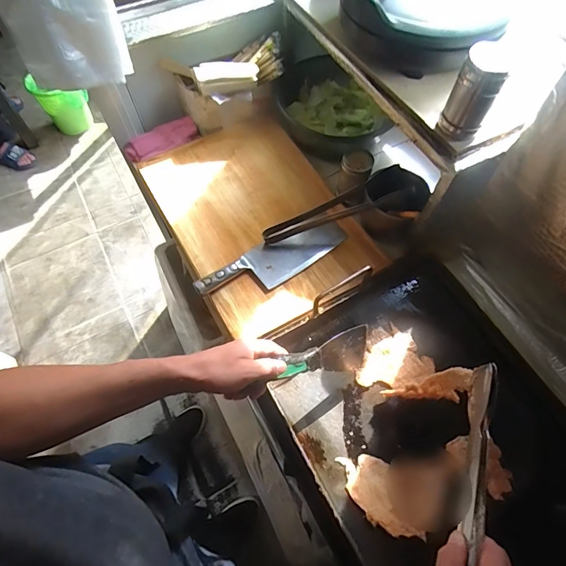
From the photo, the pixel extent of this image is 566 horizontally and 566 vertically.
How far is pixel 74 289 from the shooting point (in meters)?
1.661

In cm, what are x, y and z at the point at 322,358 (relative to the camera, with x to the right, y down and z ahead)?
(5.8, 11.1, 56.2)

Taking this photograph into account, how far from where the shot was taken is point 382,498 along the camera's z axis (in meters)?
0.569

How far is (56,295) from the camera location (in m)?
1.668

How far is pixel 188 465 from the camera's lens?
1296 millimetres

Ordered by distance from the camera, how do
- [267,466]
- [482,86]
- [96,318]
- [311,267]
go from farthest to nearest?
[96,318] > [267,466] > [311,267] > [482,86]

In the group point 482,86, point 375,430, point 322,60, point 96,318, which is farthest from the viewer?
point 96,318

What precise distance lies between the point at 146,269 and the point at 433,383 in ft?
4.487

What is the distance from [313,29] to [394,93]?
27.0cm

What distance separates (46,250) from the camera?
1759mm

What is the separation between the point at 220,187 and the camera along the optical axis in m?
0.799

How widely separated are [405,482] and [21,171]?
7.643 ft

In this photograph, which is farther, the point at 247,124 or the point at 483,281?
the point at 247,124

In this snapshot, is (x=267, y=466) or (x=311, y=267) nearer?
(x=311, y=267)

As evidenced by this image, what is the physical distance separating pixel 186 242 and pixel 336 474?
1.611ft

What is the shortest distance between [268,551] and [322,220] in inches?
39.42

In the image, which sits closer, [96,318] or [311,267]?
[311,267]

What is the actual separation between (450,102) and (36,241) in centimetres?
184.2

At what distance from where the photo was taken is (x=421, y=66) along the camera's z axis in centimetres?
64.9

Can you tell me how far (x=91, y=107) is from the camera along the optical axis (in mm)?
2011

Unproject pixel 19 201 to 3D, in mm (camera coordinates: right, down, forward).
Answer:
(-1313, -405, 1907)

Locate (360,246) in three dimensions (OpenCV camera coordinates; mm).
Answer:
(157, -74, 772)

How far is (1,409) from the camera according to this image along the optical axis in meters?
0.361
